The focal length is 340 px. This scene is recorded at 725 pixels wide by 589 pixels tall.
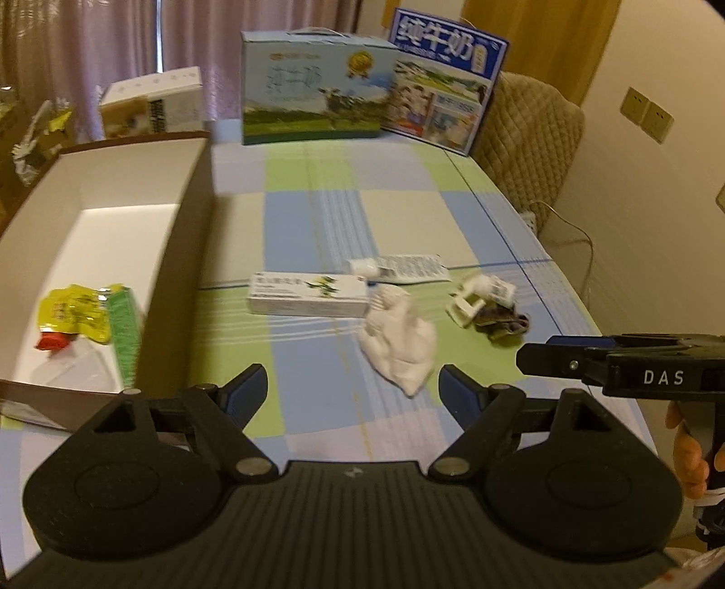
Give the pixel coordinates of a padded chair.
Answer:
[530,132]

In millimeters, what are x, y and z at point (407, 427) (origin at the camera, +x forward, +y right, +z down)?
(286, 48, 128)

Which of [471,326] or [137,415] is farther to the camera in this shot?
[471,326]

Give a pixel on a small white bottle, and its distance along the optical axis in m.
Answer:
[494,288], 0.347 m

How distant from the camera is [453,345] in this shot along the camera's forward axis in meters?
0.354

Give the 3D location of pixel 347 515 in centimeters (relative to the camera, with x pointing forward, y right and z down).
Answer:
(4.8, -0.1, 3.9)

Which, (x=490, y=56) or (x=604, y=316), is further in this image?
(x=604, y=316)

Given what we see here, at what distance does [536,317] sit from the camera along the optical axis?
1.306 feet

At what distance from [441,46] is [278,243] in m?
0.474

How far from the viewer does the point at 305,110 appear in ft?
1.737

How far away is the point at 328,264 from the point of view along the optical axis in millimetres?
400

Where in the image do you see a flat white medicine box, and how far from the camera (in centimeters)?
(309, 294), 33.8 centimeters

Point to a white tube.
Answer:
(399, 267)

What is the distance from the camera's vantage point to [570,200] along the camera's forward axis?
34.51 inches

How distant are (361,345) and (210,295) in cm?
17.0

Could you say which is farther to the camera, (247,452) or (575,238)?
(575,238)

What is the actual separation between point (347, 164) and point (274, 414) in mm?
427

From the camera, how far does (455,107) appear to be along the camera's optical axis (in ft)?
1.896

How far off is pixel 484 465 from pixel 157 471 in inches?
2.63

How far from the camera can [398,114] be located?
0.626 metres

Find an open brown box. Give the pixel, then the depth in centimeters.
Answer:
(181, 218), 26.9 centimeters

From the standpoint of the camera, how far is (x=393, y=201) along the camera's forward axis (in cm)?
50.2

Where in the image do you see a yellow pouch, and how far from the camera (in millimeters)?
(74, 312), 269 millimeters
